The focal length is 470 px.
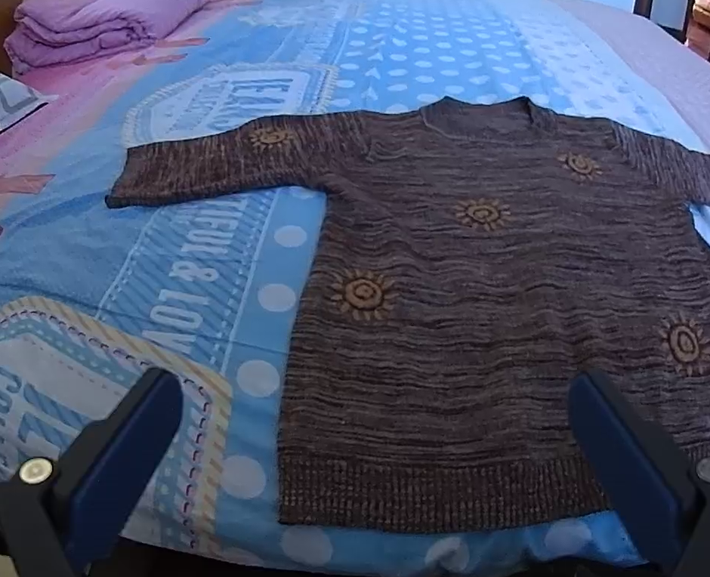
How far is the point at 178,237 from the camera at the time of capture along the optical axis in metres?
0.416

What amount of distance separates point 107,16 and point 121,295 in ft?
3.049

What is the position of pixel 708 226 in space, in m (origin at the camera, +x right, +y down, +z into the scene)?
(0.383, -0.056, 0.391)

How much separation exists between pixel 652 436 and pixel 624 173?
1.592 ft

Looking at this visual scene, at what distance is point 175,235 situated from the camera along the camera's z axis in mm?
418

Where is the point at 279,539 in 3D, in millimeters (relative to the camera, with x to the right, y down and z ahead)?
(-47, 155, 251)

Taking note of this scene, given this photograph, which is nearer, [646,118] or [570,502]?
[570,502]

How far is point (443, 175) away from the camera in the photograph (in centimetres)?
47.4

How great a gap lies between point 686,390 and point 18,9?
1.493 meters

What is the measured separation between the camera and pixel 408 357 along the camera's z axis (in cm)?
31.9

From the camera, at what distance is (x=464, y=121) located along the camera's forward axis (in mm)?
558

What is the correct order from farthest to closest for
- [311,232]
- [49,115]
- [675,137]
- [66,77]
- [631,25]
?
[631,25]
[66,77]
[49,115]
[675,137]
[311,232]

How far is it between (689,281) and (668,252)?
0.039m

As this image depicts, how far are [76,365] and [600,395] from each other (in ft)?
1.146

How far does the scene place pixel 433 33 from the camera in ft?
2.781

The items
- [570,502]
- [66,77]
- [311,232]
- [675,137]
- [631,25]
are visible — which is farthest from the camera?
[631,25]

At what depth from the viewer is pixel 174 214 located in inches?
17.35

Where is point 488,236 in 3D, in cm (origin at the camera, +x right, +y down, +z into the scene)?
(11.9, -4.6, 39.9)

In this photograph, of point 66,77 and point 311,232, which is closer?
point 311,232

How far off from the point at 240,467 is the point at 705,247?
45.8 cm

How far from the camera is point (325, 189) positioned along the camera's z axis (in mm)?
452

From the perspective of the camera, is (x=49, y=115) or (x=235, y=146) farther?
(x=49, y=115)

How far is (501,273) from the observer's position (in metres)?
0.368
